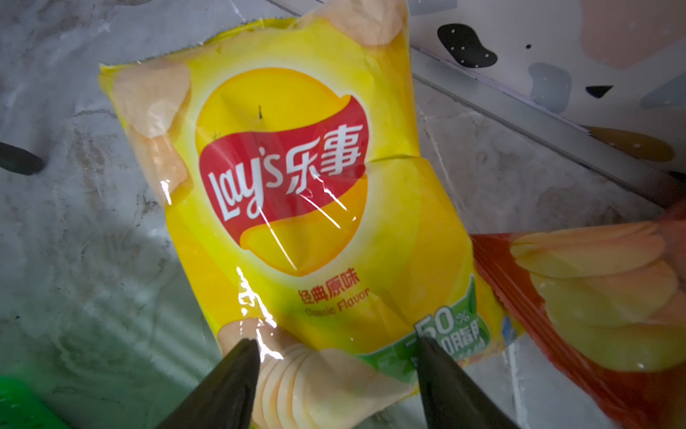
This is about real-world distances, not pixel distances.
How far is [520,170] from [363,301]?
154 mm

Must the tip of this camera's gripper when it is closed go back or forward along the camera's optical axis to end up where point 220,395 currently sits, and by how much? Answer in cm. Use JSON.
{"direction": "back", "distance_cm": 2.8}

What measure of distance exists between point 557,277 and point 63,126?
1.192ft

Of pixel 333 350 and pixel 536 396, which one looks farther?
pixel 536 396

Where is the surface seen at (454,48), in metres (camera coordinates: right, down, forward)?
(0.094, -0.125, 0.195)

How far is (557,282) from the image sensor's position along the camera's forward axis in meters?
0.106

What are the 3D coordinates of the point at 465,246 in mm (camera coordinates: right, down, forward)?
(50, 12, 95)

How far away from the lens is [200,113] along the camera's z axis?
0.316 feet

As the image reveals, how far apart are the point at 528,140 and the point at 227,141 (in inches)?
7.79

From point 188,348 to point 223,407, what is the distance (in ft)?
0.428

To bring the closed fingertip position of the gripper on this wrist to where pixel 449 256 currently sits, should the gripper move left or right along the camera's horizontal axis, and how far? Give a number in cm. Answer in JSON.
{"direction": "right", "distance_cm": 4.3}

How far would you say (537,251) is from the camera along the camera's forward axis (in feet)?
0.379

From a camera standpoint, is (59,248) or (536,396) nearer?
(536,396)

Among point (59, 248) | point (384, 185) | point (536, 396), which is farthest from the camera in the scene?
point (59, 248)

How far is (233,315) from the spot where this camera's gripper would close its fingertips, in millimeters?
53

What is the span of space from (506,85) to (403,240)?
7.29 inches

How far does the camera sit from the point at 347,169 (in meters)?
0.094

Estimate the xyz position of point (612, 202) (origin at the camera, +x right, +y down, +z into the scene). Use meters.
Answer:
(0.185, -0.006, 0.161)

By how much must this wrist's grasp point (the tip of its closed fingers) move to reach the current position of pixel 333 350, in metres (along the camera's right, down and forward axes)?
(-0.003, 0.001, 0.002)

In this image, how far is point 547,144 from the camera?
0.176m

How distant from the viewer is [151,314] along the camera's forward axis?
176mm

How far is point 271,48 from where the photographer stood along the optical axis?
96mm

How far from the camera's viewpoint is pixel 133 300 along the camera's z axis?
17.9cm

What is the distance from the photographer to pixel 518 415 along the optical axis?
0.486 feet

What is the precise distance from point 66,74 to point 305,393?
0.317 meters

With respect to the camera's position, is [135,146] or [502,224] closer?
[135,146]

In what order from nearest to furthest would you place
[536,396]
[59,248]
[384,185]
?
[384,185] → [536,396] → [59,248]
